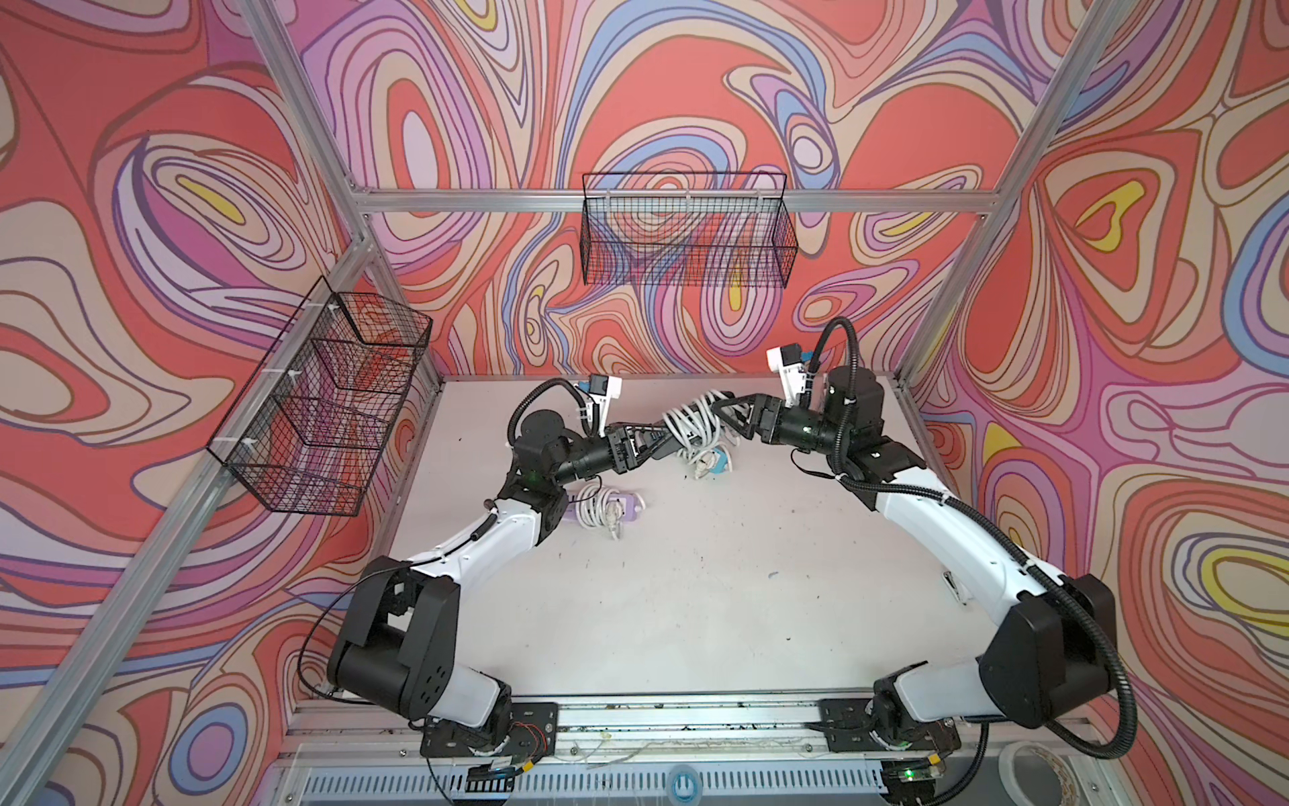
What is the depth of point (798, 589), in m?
0.89
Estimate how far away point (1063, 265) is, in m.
0.79
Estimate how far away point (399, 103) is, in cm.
80.0
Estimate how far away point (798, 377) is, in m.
0.70
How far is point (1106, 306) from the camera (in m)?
0.71
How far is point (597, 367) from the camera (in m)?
1.24
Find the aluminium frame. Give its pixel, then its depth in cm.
(126, 614), 49.8 cm
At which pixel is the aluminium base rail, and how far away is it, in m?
(719, 752), 0.738 m
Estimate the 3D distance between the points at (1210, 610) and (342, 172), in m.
1.39
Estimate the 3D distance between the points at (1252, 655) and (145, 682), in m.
1.22
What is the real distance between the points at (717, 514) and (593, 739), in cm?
44.1
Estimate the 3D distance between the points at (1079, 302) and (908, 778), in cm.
75.8
